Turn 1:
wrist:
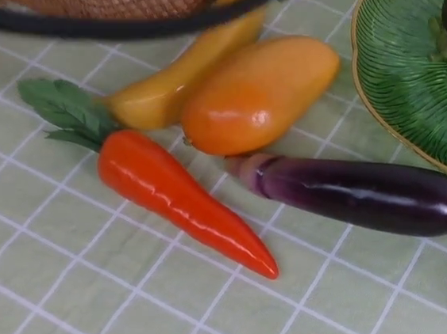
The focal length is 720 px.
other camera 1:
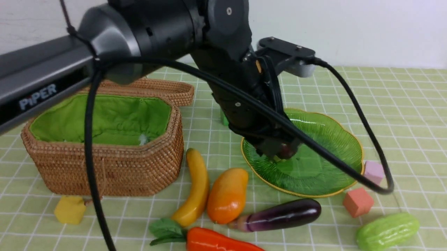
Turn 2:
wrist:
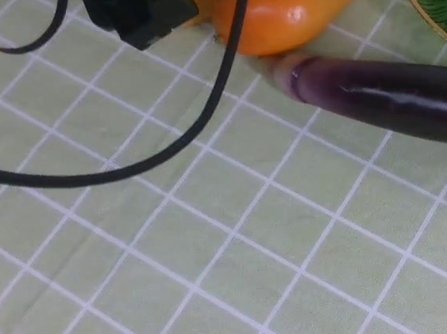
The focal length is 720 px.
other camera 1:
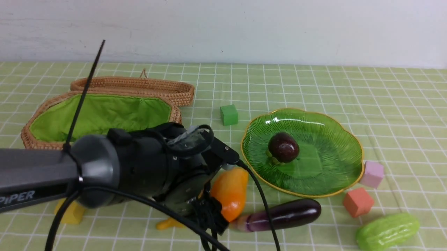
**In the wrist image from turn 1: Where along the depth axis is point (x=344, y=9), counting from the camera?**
~586 mm

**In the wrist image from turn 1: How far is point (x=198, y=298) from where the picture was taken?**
~454 mm

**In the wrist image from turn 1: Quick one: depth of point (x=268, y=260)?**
~448 mm

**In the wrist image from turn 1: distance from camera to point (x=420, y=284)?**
~433 mm

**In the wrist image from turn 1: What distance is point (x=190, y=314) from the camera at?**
~449 mm

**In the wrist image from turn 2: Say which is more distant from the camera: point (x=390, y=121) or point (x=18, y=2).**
Point (x=18, y=2)

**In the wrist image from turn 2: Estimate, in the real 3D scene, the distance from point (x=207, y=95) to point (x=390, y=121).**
~127 mm

